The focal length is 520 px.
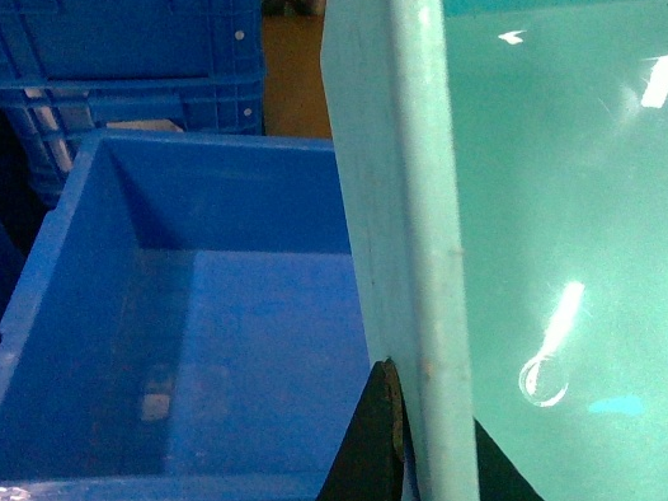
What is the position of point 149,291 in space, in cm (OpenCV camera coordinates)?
(-21.1, 4.8, 60.1)

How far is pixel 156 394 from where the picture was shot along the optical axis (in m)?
0.525

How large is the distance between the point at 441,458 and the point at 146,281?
592mm

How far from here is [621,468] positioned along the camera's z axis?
0.482 feet

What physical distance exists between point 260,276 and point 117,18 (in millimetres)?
318

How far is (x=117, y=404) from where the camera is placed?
51.6 cm

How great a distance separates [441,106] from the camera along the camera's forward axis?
0.057 meters

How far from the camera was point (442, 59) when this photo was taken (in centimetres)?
5.8

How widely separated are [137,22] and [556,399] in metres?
0.582

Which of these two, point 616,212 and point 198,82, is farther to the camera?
point 198,82

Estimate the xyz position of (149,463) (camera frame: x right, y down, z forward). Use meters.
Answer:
(-0.172, 0.200, 0.482)

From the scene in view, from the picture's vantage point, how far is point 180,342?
1.845ft

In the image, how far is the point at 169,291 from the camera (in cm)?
60.3

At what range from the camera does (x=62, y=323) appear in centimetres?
42.4

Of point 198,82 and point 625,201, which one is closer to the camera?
point 625,201

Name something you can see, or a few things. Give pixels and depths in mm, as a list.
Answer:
- open crate [182, 333]: 569 mm

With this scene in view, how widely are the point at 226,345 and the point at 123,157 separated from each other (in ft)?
0.726

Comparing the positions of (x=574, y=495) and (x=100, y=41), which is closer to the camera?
(x=574, y=495)
